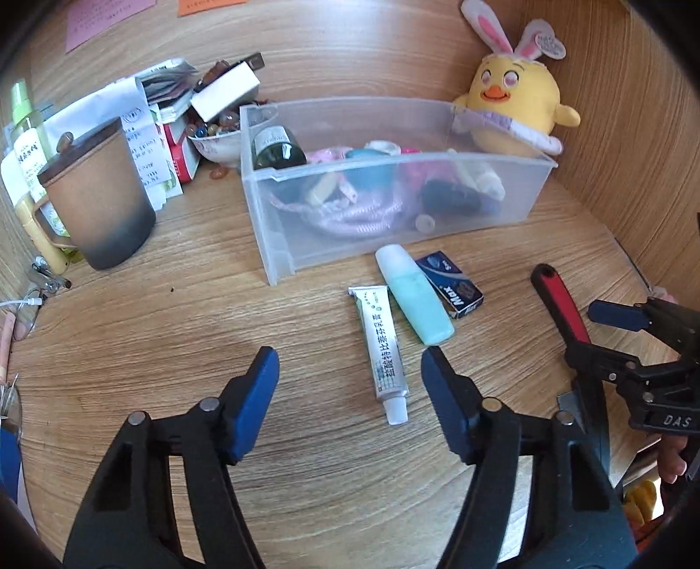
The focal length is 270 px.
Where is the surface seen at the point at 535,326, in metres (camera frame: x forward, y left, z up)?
(0.154, -0.129, -0.030)

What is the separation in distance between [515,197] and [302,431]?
234mm

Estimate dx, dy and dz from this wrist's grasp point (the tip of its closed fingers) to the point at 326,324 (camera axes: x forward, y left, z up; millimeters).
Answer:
(22, 14, 12)

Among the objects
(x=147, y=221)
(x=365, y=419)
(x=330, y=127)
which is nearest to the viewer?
(x=365, y=419)

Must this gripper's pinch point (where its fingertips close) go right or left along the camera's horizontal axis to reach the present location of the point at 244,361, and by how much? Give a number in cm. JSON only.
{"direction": "left", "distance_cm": 5.7}

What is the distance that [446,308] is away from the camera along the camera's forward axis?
0.16m

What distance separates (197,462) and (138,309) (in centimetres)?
15.4

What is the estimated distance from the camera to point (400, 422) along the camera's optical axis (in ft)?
0.37

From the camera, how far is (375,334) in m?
0.14

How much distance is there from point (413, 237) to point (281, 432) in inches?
5.99

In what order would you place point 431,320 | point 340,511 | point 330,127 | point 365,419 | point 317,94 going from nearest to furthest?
point 340,511 → point 365,419 → point 431,320 → point 330,127 → point 317,94

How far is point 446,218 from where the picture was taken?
0.613 feet

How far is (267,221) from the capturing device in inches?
5.14

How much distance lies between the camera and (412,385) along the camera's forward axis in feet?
0.43

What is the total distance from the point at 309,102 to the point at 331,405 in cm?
25.4

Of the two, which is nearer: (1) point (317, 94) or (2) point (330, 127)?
(2) point (330, 127)

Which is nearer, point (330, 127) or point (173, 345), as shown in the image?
point (173, 345)

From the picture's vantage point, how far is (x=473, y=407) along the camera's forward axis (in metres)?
0.07

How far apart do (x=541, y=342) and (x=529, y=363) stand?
0.072 ft

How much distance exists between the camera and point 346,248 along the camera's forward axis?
173mm

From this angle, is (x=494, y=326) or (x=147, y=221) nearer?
(x=494, y=326)

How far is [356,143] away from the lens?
26.9 centimetres

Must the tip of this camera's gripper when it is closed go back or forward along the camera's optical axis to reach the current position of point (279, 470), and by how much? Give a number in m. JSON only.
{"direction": "back", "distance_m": 0.031}

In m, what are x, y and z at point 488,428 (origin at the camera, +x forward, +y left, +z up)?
(0.063, -0.040, -0.042)

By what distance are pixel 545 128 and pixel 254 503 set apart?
1.503ft

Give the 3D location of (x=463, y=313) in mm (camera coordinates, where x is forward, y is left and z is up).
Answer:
(155, -70, -18)

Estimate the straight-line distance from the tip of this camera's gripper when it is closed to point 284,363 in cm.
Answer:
3.6
